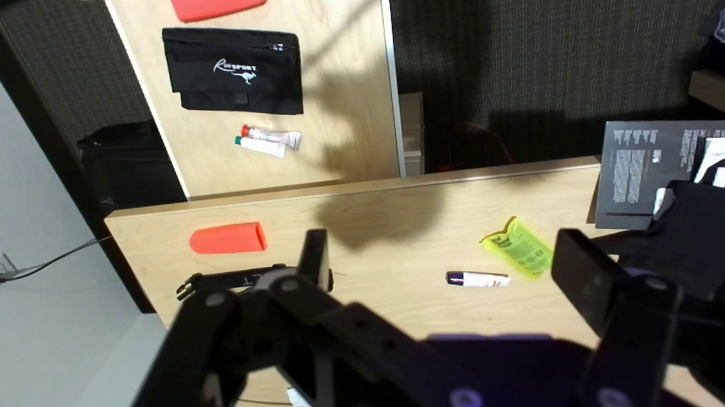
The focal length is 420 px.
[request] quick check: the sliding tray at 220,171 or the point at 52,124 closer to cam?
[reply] the sliding tray at 220,171
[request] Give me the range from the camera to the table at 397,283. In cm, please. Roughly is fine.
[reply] 61cm
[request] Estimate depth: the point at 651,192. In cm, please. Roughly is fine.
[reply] 48cm
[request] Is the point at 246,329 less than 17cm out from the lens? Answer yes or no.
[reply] yes
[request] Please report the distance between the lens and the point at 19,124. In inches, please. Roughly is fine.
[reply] 50in
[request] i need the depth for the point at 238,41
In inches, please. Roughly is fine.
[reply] 20in
